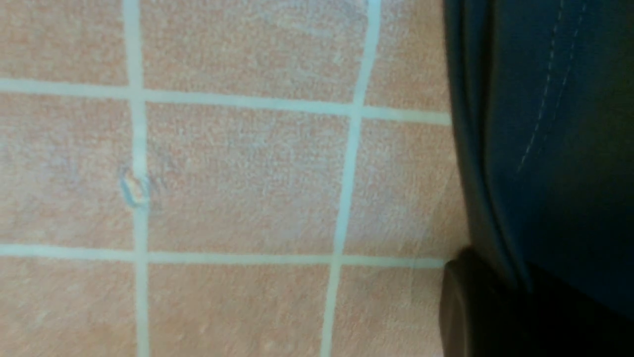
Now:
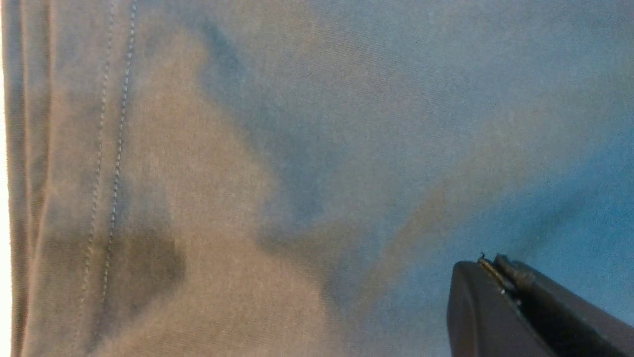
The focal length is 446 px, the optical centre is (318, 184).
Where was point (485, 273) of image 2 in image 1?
on the gripper
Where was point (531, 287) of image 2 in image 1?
on the gripper
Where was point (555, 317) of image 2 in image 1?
on the gripper
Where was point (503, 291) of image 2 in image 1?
on the gripper
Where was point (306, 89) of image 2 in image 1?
out of view
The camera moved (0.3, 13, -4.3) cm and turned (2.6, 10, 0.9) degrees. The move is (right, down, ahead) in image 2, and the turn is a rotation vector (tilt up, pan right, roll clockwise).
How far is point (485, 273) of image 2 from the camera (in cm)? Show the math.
Same point in image 1: it moves with the camera, so can't triangulate
Depth ≈ 10.6 cm
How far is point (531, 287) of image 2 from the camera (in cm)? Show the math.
Same point in image 1: it moves with the camera, so can't triangulate
Depth ≈ 10.1 cm
